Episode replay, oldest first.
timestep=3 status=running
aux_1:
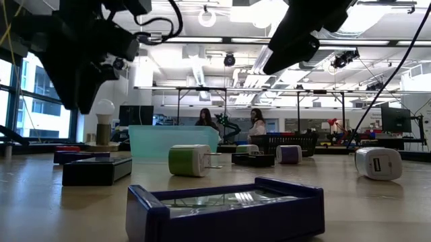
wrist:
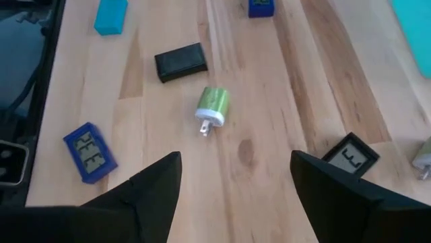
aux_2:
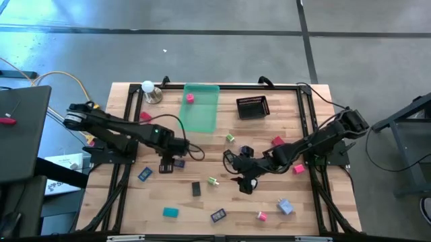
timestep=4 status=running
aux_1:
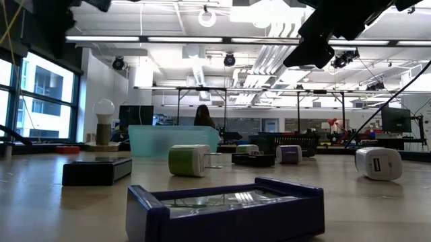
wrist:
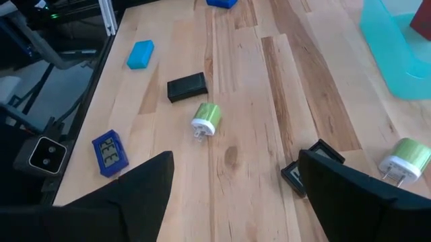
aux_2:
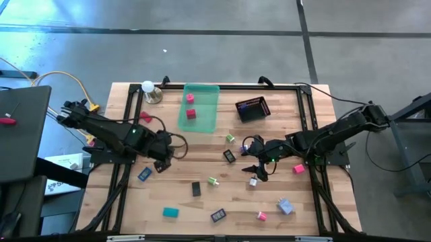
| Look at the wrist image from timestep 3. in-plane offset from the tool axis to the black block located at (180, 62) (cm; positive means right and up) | [-6.0, 2.9] |
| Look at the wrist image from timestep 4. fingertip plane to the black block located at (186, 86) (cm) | 24.4 |
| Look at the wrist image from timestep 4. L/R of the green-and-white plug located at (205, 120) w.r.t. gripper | left |
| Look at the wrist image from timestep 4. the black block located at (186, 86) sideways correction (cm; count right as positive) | -6.3 |
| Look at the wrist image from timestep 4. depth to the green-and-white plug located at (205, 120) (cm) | 28.3 |
